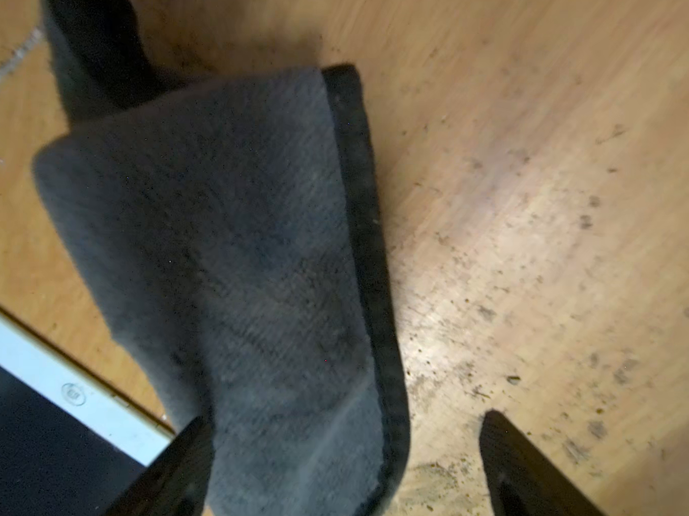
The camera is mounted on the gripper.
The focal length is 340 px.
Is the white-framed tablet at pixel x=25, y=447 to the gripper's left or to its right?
Pretty sure it's left.
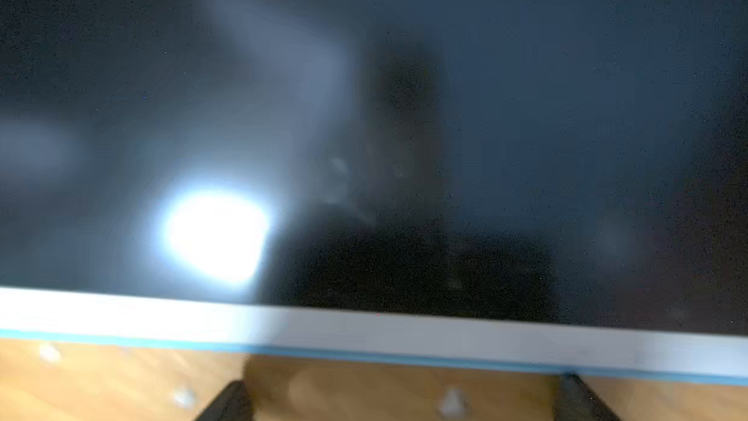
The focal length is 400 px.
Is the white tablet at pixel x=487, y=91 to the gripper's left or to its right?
Pretty sure it's right.
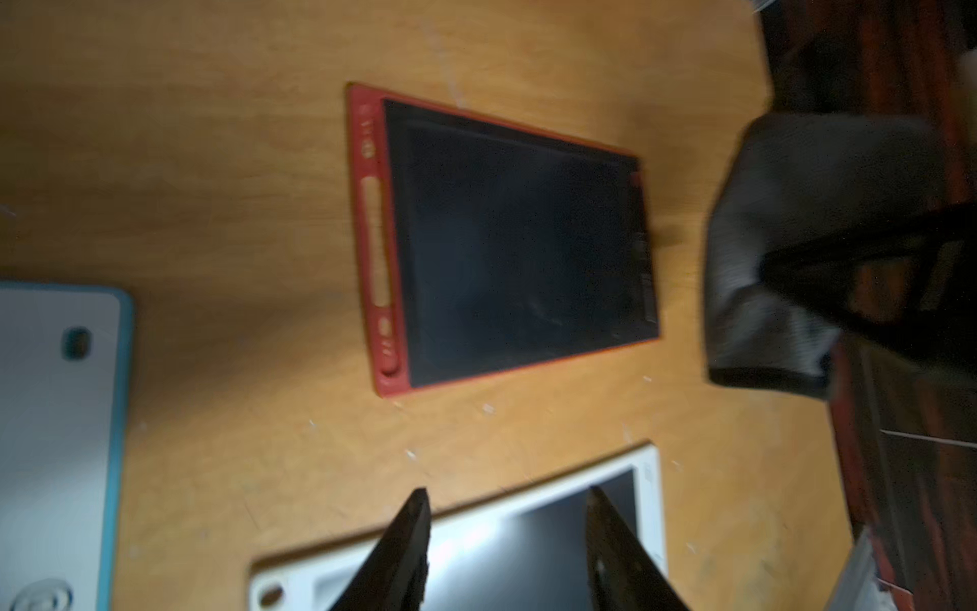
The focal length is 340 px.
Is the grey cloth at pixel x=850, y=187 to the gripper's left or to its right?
Pretty sure it's right.
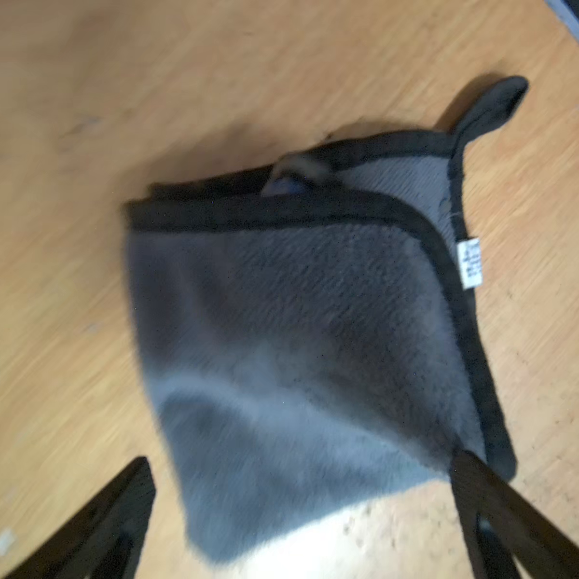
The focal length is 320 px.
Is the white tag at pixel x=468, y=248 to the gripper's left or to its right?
Pretty sure it's right.
